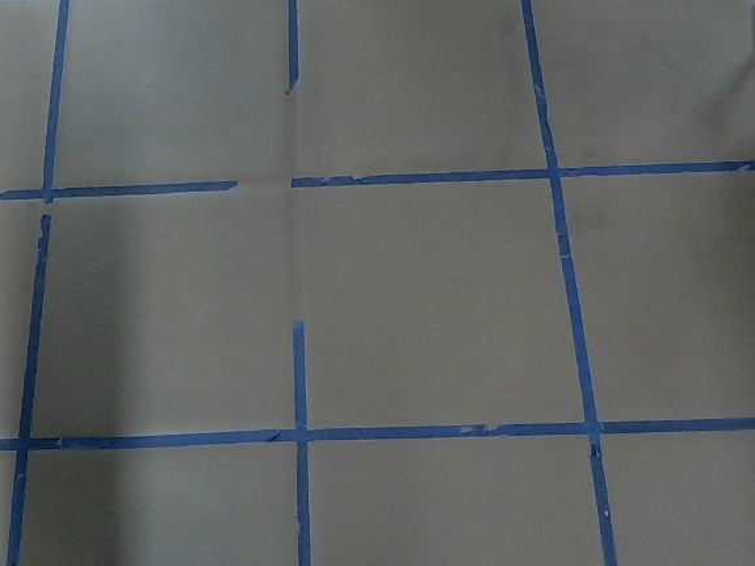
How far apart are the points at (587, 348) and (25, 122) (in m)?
0.582
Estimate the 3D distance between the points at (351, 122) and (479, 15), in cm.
18.5
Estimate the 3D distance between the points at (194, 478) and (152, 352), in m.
0.117
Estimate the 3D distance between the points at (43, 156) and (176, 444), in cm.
31.6
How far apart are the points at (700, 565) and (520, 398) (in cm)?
18.4
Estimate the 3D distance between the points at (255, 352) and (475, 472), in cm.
21.3
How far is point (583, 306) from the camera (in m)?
0.822
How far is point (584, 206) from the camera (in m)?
0.860
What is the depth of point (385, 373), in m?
0.803
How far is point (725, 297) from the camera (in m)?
0.815
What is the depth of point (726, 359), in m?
0.796
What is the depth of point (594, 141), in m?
0.885
